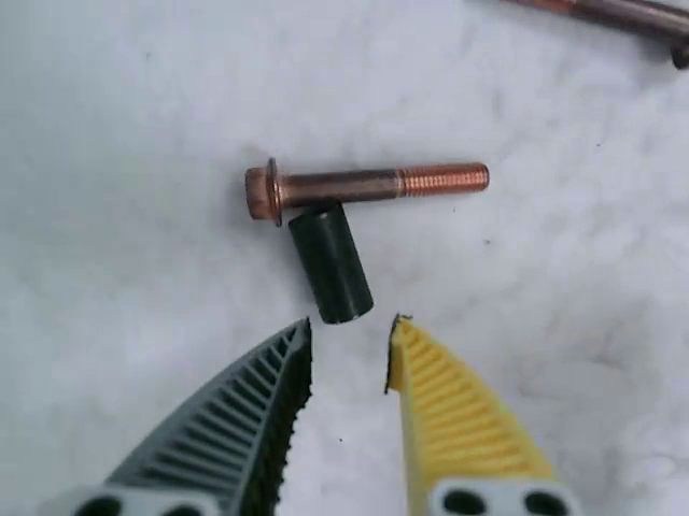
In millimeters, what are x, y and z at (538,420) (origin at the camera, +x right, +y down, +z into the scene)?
(70, 59, 178)

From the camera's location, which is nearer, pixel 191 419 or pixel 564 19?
pixel 191 419

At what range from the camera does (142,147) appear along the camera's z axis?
0.502 ft

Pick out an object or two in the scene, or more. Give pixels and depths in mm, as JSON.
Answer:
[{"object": "copper-coloured flanged bolt", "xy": [366, 185], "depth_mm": 148}, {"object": "loose black cylindrical sleeve", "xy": [332, 263], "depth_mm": 148}]

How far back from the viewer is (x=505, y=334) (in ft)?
0.559

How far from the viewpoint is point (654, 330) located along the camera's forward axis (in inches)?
6.76

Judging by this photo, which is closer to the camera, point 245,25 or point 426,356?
point 426,356

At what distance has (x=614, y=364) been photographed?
174 mm

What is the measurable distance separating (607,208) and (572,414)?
0.076m

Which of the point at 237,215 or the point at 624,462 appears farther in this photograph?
the point at 624,462

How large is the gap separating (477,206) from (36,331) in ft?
0.504

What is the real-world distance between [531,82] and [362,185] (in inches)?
2.45

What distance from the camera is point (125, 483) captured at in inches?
3.06

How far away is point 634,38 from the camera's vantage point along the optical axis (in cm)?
15.0

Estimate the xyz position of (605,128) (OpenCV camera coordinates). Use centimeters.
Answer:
(8.3, -4.2, 15.6)

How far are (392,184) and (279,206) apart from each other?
1.38 inches

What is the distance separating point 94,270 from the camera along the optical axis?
161mm

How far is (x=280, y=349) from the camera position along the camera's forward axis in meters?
0.117
